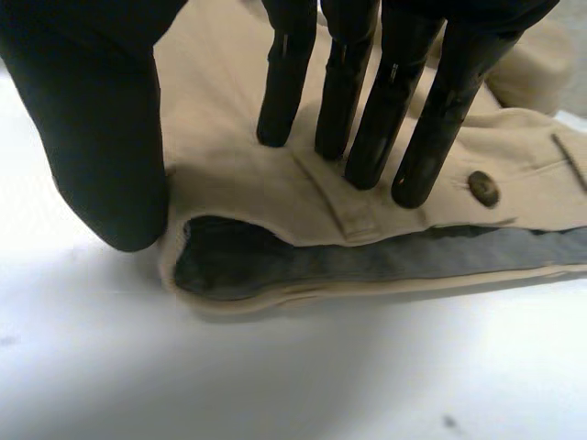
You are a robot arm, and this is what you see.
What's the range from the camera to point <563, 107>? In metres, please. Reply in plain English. Around 0.665 m.
